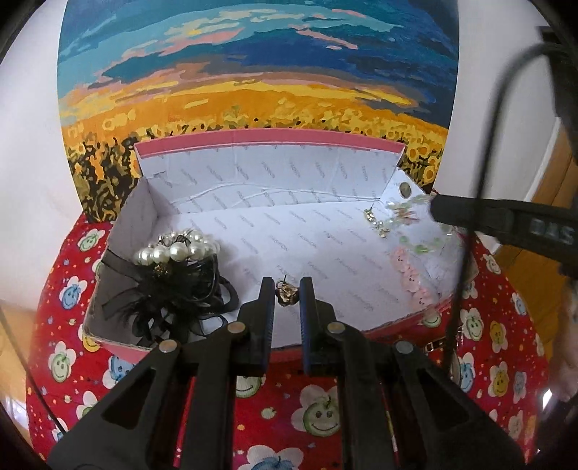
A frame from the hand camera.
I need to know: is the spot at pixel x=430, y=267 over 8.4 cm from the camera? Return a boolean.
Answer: true
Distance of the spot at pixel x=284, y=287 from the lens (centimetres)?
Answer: 12.5 cm
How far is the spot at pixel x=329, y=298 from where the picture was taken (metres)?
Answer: 0.162 m
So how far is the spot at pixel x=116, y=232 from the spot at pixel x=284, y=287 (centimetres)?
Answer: 13.1 cm
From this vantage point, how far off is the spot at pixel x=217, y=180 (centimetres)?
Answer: 20.9 cm
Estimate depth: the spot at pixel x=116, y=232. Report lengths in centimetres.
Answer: 13.2 cm
